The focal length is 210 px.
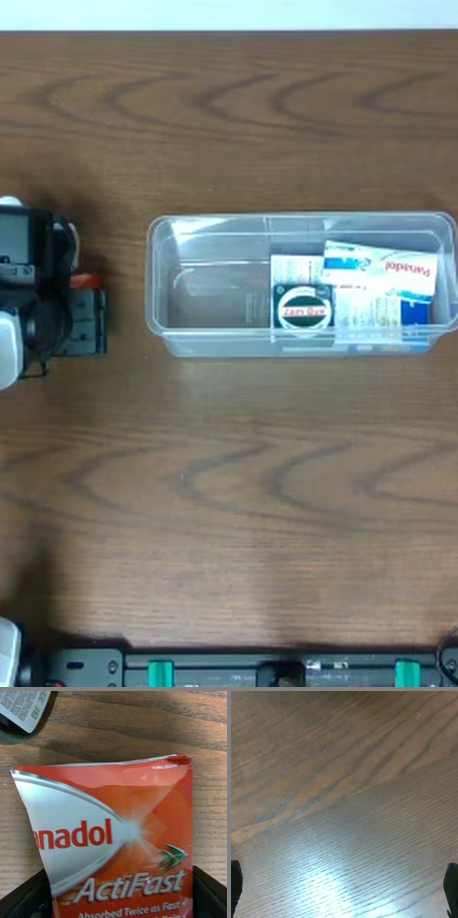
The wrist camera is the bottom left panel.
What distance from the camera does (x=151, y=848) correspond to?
0.246 feet

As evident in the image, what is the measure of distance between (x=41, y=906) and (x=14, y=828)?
49mm

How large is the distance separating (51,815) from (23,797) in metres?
0.013

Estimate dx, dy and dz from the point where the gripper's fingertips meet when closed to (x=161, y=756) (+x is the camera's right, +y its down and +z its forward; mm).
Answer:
(26, -60, 16)

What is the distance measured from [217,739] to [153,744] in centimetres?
3.6

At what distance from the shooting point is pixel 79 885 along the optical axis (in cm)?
7.3

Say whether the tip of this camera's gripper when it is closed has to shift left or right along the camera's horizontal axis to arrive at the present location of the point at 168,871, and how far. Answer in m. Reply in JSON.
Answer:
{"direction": "right", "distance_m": 0.020}

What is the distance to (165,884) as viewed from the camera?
0.075 metres

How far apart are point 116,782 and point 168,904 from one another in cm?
4.9

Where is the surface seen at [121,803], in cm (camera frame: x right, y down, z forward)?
(0.3, 0.0, 7.5)

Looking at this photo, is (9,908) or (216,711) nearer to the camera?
(9,908)

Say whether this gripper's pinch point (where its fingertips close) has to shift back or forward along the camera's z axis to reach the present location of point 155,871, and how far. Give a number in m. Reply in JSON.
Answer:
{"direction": "back", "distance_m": 0.020}

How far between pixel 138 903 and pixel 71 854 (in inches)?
1.20

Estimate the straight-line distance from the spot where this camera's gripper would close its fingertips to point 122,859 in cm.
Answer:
2.5

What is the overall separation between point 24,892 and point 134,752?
82 mm

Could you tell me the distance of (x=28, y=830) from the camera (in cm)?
11.1

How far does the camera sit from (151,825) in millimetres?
75

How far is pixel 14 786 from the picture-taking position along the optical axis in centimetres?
11.0

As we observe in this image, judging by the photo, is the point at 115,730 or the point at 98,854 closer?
the point at 98,854

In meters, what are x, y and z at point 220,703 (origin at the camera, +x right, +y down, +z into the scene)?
(0.059, -0.055, 0.111)

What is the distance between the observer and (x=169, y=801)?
76 millimetres

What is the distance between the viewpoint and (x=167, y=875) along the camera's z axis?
2.97 inches

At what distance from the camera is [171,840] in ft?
0.249

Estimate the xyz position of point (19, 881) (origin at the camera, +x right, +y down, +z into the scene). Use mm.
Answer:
(-52, 43, 113)

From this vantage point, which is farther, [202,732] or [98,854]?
[202,732]
